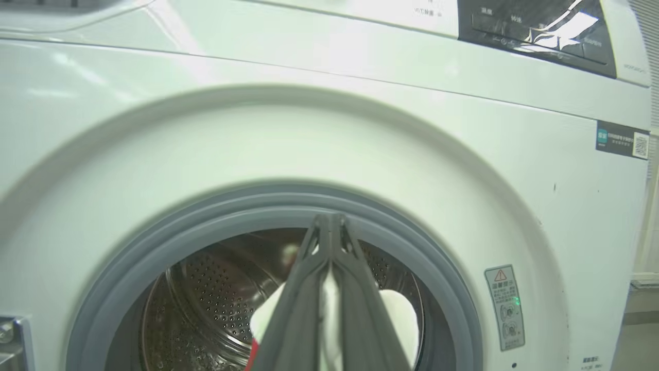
Operator: distance from camera to the point at x=511, y=350, in meters? No need to be exact.
Robot: approx. 0.18 m
